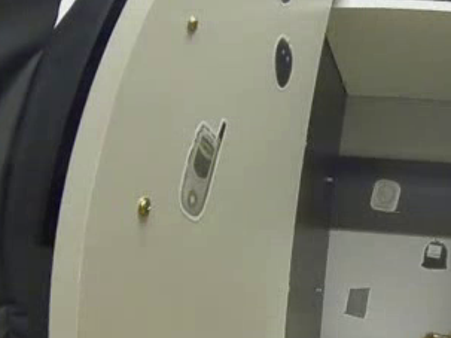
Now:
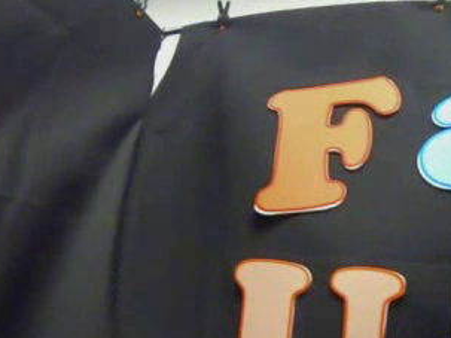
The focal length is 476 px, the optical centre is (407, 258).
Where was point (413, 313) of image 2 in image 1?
hidden
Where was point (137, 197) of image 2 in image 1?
[30, 119]
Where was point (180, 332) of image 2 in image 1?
hidden
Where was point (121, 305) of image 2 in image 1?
[9, 218]
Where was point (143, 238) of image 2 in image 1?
[32, 157]
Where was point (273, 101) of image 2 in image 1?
hidden
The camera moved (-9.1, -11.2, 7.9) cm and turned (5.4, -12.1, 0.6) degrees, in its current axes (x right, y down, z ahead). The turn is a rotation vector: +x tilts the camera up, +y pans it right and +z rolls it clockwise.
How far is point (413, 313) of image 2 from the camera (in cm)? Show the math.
Match in image 1: hidden, so can't triangulate
Depth by eye ≈ 84.8 cm
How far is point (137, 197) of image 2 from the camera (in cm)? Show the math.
Match in image 1: (30, 119)
Lens distortion: too large to triangulate
Depth by eye ≈ 84.9 cm
